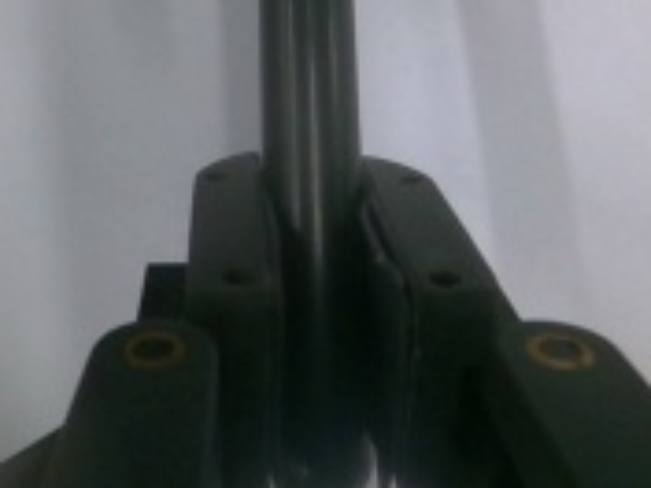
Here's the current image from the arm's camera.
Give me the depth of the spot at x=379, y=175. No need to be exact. About 98 millimeters
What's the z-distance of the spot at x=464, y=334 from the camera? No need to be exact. About 74 millimeters
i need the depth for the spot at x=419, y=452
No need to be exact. About 78 millimeters
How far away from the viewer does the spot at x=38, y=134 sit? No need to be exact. About 155 millimeters
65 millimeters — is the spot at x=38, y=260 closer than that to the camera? No
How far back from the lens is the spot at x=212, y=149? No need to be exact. About 152 millimeters
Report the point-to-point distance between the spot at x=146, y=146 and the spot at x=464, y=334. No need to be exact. About 96 millimeters
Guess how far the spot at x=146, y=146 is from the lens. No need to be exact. About 153 millimeters
